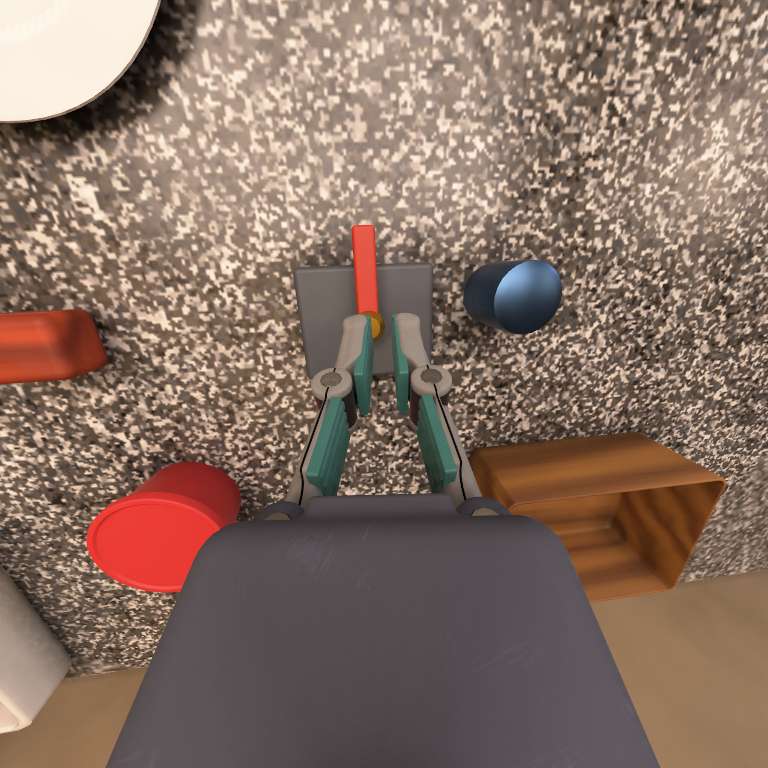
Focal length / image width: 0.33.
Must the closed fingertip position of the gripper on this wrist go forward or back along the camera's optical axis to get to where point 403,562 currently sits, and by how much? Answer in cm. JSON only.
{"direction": "back", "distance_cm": 8.7}

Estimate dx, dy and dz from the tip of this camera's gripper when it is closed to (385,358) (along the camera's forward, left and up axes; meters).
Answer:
(0.132, -0.002, 0.009)

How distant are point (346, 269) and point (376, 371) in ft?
0.307

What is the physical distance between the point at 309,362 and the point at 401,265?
118 mm

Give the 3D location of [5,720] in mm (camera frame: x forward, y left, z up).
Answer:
(334, 445, -396)

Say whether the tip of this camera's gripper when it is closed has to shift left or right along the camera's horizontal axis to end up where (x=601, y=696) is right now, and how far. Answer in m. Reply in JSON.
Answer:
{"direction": "right", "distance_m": 0.029}

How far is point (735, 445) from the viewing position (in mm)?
381

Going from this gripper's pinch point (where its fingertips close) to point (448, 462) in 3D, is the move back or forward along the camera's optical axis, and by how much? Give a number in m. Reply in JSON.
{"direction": "back", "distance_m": 0.058}

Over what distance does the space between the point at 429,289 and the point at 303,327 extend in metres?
0.116

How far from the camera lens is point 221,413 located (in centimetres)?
28.4

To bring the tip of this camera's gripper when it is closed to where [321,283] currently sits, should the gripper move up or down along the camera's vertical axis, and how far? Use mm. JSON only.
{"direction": "up", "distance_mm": 69}

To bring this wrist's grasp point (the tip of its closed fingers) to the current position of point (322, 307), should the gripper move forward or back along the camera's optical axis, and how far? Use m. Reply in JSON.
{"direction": "forward", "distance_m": 0.109}

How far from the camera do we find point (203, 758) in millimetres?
34

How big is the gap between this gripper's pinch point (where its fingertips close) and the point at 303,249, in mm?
158

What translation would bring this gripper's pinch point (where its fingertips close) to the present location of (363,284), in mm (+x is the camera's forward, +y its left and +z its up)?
(95, 16, 66)

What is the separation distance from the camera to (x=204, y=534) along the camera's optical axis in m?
0.256

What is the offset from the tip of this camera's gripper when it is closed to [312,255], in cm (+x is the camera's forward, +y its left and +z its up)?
(10.7, 6.0, 9.4)

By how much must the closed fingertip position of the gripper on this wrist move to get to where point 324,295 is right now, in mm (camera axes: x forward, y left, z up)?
(106, 50, 60)

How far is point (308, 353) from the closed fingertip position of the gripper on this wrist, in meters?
0.140

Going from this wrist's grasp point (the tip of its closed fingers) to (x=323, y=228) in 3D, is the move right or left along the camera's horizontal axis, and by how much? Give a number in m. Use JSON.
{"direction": "left", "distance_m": 0.049}
